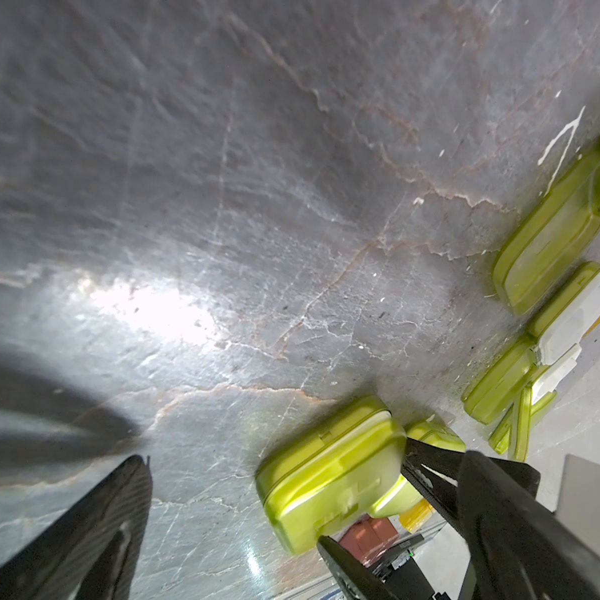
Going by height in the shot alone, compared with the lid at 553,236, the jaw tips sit lower.
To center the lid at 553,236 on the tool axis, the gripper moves 12 centimeters to the right and 4 centimeters up.
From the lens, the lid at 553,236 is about 16 centimeters away.
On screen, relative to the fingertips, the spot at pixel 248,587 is lower.
